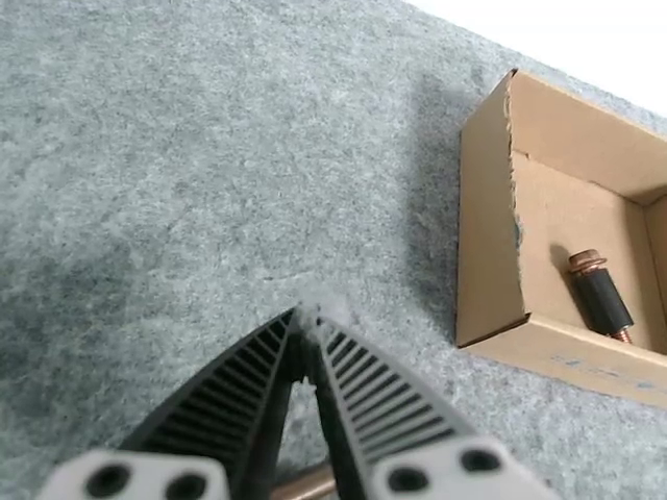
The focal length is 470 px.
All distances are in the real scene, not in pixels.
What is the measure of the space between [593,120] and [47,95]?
0.941 ft

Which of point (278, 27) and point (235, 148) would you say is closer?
point (235, 148)

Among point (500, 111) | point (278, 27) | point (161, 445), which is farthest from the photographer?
point (278, 27)

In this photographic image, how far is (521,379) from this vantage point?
0.23 metres

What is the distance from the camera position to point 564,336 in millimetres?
191

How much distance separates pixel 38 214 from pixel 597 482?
10.82 inches

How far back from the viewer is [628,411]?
0.25 m

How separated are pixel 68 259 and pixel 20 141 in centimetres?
5.9

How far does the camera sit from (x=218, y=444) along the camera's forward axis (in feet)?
0.27

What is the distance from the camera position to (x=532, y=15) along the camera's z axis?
343 millimetres

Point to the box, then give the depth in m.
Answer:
(499, 207), 0.226 m

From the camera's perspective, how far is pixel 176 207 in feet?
0.68

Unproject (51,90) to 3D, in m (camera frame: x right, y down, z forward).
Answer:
(-0.127, -0.072, 0.212)

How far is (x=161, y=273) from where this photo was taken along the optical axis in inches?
7.61

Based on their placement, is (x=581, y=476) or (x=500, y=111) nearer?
(x=581, y=476)

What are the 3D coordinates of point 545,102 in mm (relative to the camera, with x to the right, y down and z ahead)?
(122, -84, 271)

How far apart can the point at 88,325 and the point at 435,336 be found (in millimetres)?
150

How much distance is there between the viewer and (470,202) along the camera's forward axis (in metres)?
0.26
